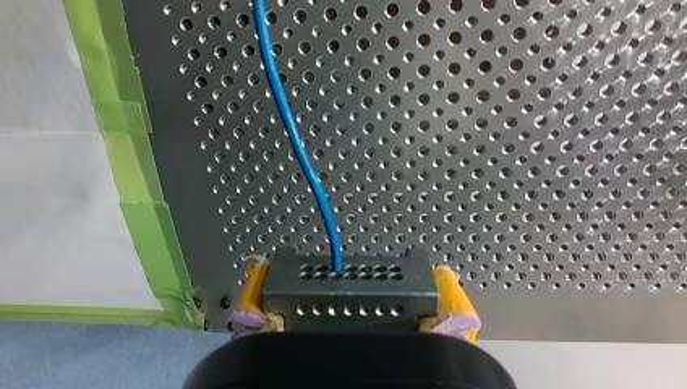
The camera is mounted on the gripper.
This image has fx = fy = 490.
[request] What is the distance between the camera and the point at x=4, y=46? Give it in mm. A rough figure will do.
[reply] 366
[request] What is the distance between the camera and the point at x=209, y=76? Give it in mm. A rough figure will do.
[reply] 352
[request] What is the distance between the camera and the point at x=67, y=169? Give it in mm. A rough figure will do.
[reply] 415
